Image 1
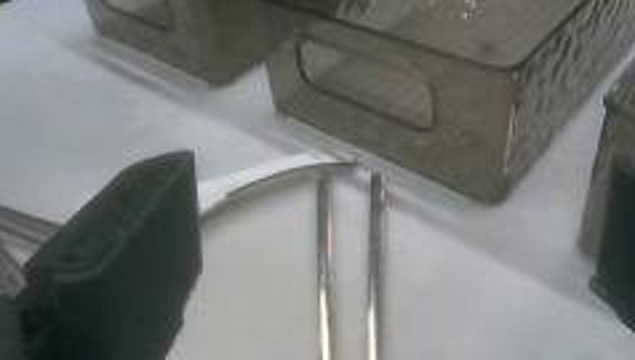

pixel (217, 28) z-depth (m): 0.349
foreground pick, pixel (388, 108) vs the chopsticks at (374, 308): chopsticks at (374, 308)
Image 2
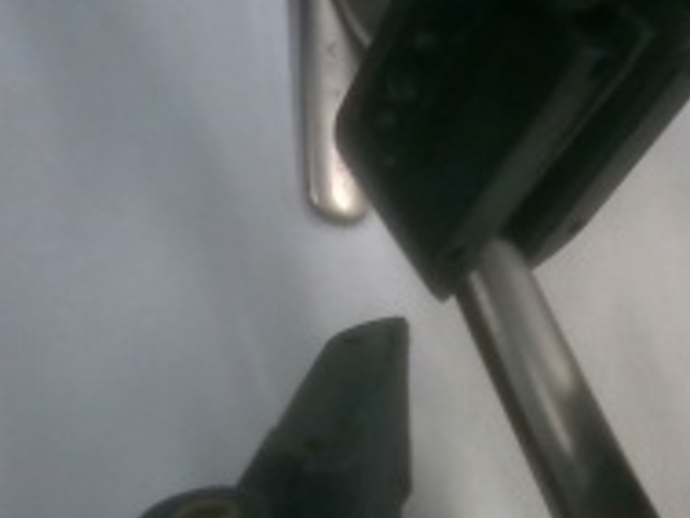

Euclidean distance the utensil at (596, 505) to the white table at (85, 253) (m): 0.095
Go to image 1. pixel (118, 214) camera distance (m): 0.076
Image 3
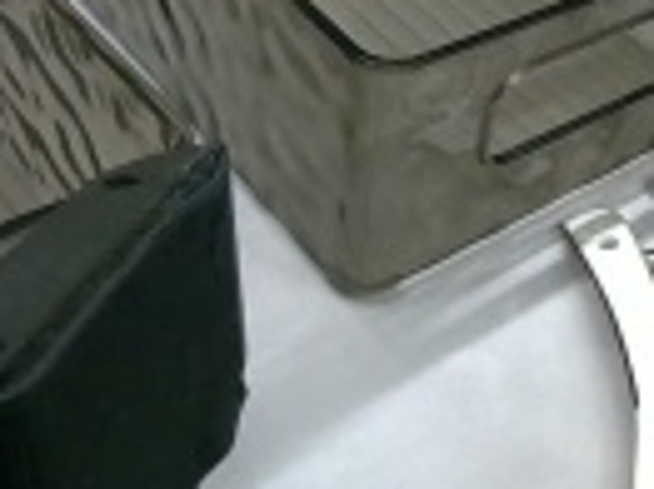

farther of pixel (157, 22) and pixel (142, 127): pixel (157, 22)
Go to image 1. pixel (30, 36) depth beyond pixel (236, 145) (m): 0.127
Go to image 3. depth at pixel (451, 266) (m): 0.286
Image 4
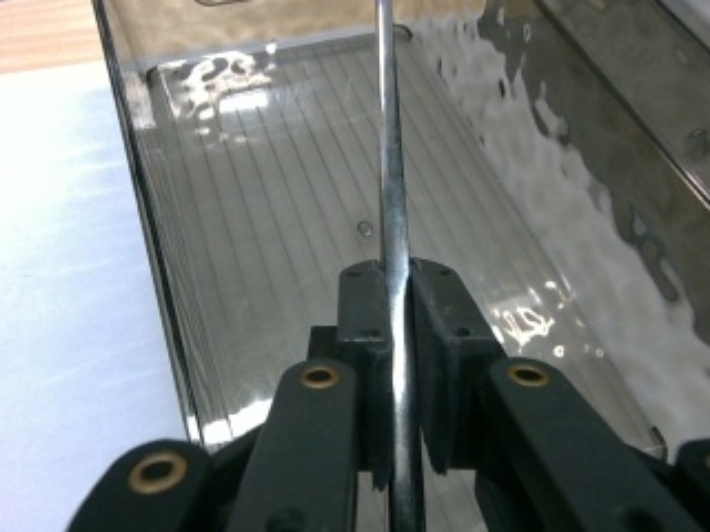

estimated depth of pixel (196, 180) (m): 0.215
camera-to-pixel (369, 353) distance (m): 0.078
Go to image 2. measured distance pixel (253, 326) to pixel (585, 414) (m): 0.067
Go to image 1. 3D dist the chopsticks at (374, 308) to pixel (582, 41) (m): 0.164
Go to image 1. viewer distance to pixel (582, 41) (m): 0.273
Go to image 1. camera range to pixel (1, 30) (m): 0.468
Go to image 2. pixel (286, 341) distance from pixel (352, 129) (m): 0.053
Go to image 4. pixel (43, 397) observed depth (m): 0.166
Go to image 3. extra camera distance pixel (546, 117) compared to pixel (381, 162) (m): 0.083
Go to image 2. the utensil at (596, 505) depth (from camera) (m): 0.071
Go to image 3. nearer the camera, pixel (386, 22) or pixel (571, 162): pixel (571, 162)
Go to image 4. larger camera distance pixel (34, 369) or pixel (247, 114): pixel (247, 114)
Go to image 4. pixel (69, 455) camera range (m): 0.158
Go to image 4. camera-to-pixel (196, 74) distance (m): 0.246
